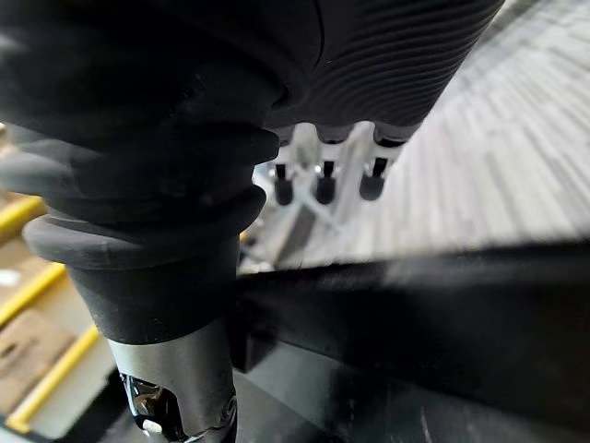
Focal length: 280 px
I want the one farther from the camera, the spot at (x=383, y=68) or the spot at (x=514, y=137).
the spot at (x=514, y=137)
How far would I have to move to get from the spot at (x=165, y=265) to the spot at (x=383, y=68) in a straight line? No need to be exact.
7 cm
How much further away from here is the spot at (x=171, y=392) than the spot at (x=103, y=64)? No need to be exact.
3 cm
For the spot at (x=351, y=79) and the spot at (x=378, y=145), which is farther from the camera?
the spot at (x=378, y=145)
How far is the spot at (x=103, y=64) from the spot at (x=378, y=145)? No need to be exact.
12 cm
